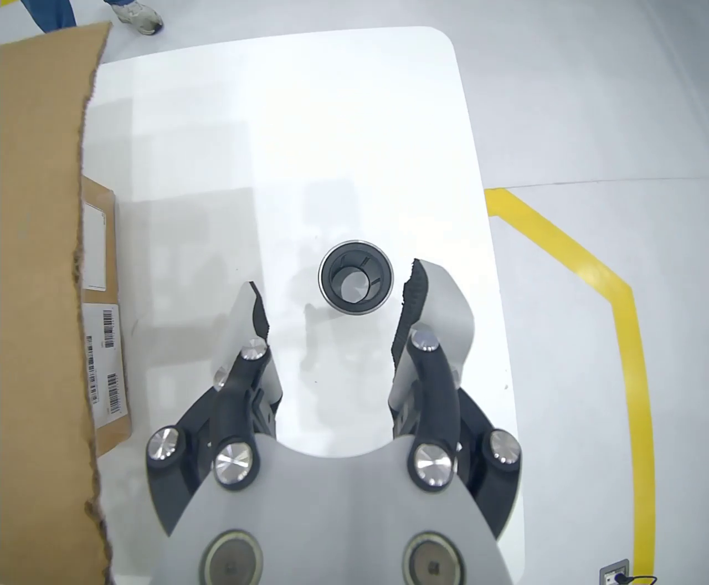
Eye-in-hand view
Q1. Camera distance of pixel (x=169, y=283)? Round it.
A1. 24 cm.

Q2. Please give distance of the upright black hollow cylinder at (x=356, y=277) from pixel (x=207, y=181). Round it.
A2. 17 cm.

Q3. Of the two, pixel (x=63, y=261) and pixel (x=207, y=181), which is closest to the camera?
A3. Pixel (x=63, y=261).

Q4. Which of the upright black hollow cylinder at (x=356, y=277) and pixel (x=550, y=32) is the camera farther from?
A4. Pixel (x=550, y=32).

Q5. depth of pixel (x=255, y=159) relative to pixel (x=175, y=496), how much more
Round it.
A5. 20 cm.

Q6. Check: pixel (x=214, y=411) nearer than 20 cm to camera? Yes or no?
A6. Yes.

